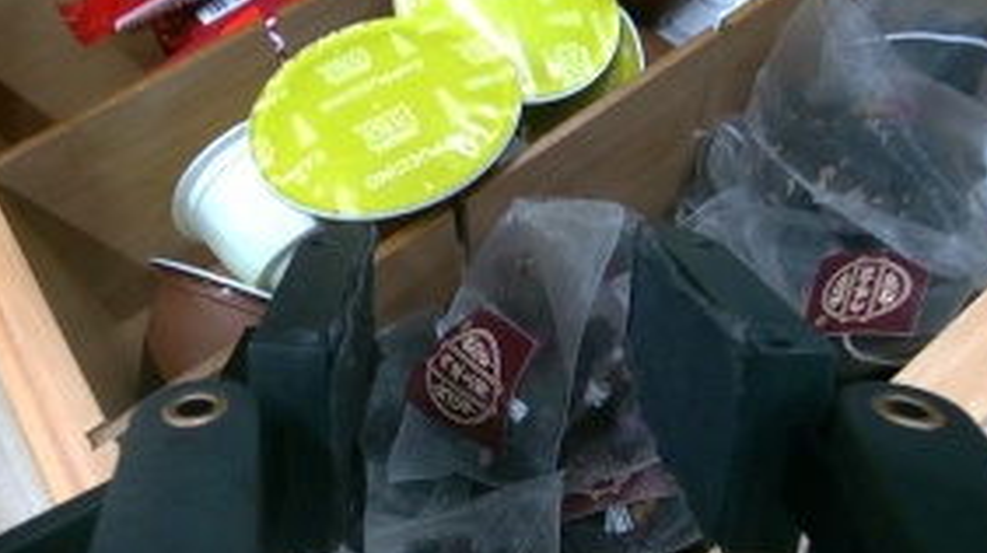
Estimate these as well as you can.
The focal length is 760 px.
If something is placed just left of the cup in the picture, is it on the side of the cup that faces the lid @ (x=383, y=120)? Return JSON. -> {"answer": "no"}
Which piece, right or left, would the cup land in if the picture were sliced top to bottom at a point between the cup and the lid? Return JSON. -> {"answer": "left"}
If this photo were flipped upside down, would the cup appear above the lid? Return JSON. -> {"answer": "yes"}
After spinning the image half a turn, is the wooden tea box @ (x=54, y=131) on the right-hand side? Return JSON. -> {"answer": "yes"}
